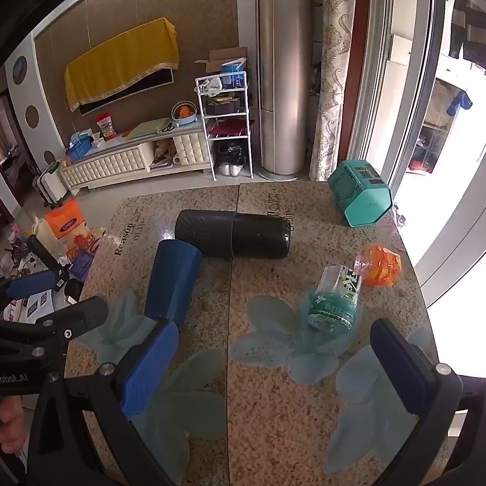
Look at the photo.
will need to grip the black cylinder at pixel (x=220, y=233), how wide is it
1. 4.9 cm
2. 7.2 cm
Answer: 2.
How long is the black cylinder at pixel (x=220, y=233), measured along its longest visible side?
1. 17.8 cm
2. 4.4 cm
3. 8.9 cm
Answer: 1.
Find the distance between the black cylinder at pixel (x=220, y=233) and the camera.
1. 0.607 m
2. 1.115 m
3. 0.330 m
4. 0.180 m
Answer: 3.
